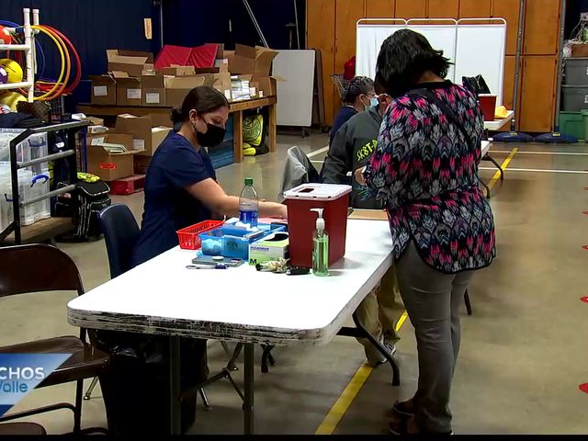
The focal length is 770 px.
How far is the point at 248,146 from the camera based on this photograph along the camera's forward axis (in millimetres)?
10838

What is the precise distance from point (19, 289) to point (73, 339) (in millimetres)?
265

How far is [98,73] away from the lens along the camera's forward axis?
989 centimetres

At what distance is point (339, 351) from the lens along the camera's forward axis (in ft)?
12.7

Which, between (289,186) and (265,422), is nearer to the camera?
(265,422)

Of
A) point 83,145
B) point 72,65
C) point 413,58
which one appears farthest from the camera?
point 72,65

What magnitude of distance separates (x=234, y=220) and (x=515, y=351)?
1677 mm

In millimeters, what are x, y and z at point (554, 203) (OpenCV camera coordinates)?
(2521, -165, 7499)

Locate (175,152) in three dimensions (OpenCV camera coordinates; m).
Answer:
(-0.49, -0.28, 3.12)

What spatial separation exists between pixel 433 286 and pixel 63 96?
682 cm

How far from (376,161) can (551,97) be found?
10815 millimetres

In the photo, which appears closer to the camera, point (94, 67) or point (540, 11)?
point (94, 67)

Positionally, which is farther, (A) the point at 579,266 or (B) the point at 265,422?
(A) the point at 579,266

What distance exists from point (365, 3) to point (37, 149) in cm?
892

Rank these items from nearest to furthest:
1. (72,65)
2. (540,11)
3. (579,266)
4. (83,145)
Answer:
1. (579,266)
2. (83,145)
3. (72,65)
4. (540,11)

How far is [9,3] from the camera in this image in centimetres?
802

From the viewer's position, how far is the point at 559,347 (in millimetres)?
3914

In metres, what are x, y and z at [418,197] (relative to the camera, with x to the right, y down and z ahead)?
(0.40, -0.07, 2.47)

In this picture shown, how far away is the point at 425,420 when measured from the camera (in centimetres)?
269

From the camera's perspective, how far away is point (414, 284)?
2.54 meters

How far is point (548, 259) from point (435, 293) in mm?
3310

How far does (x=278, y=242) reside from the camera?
2658 mm

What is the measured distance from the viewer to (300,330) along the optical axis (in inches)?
78.4
